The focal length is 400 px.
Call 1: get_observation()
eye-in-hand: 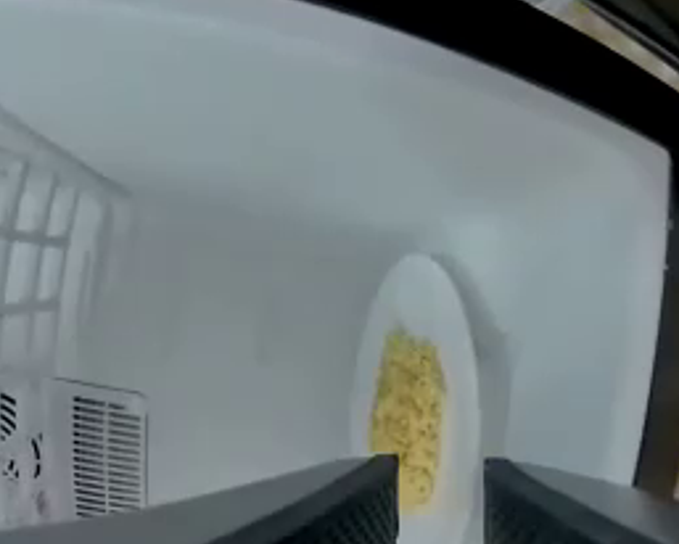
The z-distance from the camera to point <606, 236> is 9 cm.
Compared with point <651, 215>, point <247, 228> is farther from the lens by 19 cm.
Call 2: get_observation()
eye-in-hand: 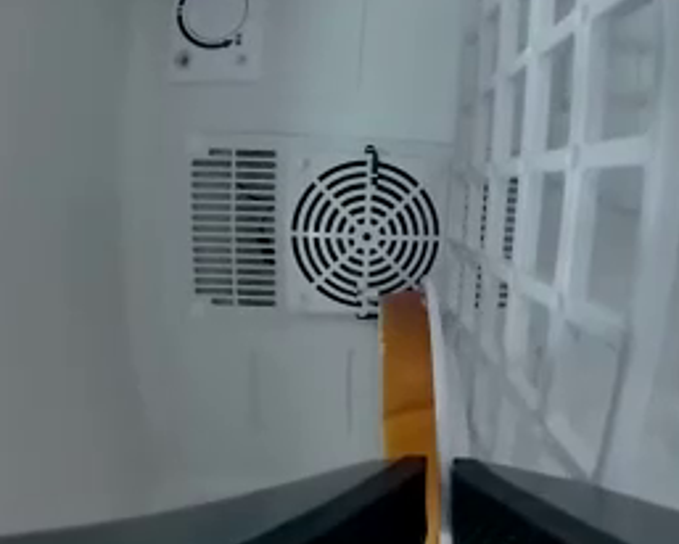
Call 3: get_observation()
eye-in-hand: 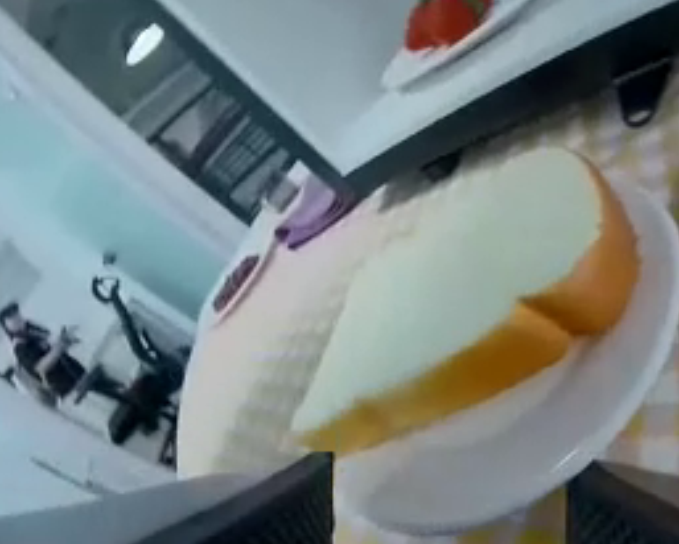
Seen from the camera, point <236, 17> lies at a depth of 24 cm.
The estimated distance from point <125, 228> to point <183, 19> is 197 cm.
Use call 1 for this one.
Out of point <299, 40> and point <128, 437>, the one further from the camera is point <128, 437>.
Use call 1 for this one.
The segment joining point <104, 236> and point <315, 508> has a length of 24 cm.
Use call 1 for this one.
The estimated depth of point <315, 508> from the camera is 8 cm.
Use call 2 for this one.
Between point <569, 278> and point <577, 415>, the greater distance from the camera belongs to point <577, 415>.
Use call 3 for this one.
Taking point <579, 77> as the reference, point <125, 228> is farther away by 178 cm.
